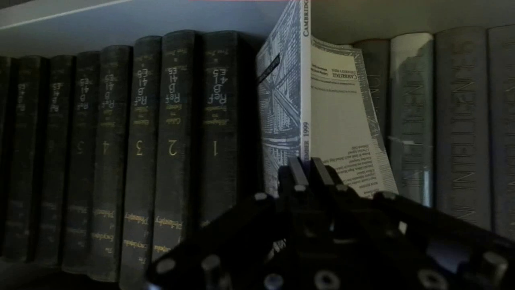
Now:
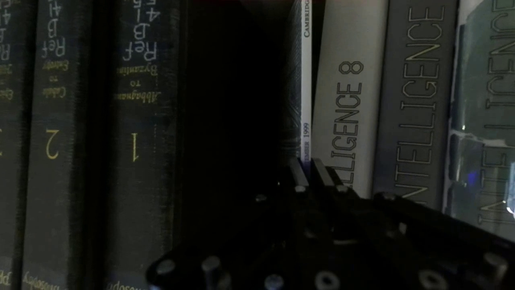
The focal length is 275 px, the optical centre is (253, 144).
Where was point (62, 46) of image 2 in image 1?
[178, 97]
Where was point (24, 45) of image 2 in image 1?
[154, 96]
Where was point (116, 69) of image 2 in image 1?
[204, 108]
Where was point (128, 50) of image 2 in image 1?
[210, 98]
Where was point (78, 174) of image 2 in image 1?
[186, 162]
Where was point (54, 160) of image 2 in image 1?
[174, 155]
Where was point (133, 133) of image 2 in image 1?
[214, 141]
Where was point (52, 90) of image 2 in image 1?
[172, 119]
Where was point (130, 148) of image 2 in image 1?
[212, 148]
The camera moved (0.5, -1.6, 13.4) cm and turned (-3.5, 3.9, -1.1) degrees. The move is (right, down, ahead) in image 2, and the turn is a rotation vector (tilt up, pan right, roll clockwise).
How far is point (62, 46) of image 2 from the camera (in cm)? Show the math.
In image 1: (178, 97)
Lens distortion: small
Corrected for the turn = (178, 97) rotated by (3.5, -3.9, 1.1) degrees = (157, 77)
Disparity in x = 157 - 62 = 95 px
Pixels from centre = 157 - 253 = -96 px
Depth = (focal length · move right - pixels from centre · move ahead) / disparity = (275 · 0.5 - (-96) · 13.4) / 95 = (137.5 - (-1286.4)) / 95 = 1423.9 / 95 = 15.0 cm
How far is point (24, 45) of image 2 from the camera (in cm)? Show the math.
In image 1: (154, 96)
Lens distortion: small
Corrected for the turn = (154, 96) rotated by (3.5, -3.9, 1.1) degrees = (132, 75)
Disparity in x = 132 - 24 = 108 px
Pixels from centre = 132 - 253 = -121 px
Depth = (focal length · move right - pixels from centre · move ahead) / disparity = (275 · 0.5 - (-121) · 13.4) / 108 = (137.5 - (-1621.4)) / 108 = 1758.9 / 108 = 16.3 cm
